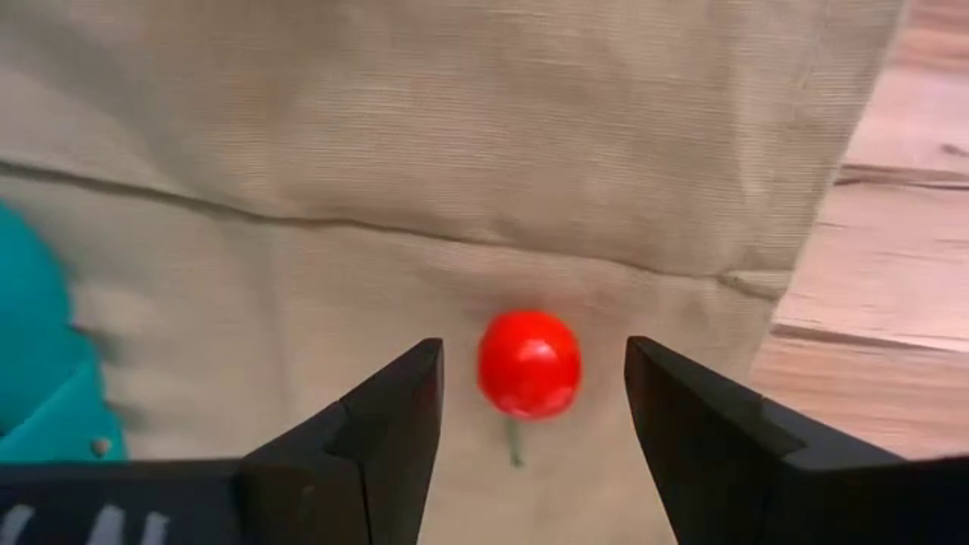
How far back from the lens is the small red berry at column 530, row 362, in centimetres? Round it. 11
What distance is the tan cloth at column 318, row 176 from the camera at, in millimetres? 110
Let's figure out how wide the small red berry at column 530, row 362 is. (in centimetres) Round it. 2
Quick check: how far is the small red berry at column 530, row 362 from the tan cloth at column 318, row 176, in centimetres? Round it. 6
